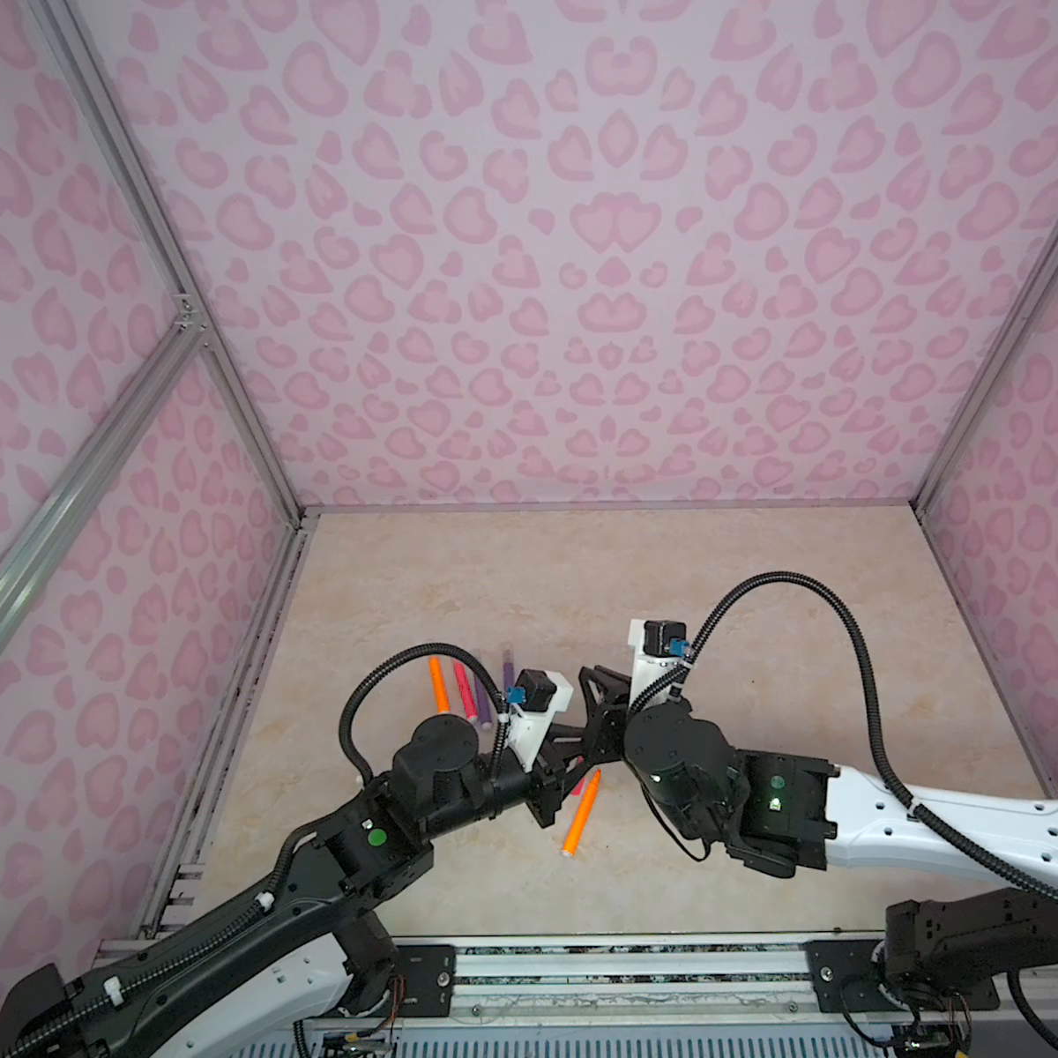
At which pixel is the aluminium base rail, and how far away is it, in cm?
(726, 973), 75.9 cm
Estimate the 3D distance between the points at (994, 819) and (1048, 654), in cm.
65.0
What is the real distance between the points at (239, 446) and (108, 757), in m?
0.524
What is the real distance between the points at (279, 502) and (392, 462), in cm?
22.9
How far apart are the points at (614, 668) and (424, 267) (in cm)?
64.7
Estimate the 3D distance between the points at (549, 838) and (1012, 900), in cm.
50.5
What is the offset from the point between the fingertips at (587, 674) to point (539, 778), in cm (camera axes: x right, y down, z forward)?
-4.7, 8.1, -8.5
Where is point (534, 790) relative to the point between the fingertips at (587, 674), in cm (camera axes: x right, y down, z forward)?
-5.2, 9.9, -6.6
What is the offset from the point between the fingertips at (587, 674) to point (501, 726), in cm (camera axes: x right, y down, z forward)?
-8.0, 2.9, -10.4
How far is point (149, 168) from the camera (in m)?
0.821
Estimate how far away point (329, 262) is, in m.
0.919
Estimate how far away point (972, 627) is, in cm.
110.5
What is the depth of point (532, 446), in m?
1.163
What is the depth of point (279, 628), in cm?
108.2
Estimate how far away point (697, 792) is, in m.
0.507
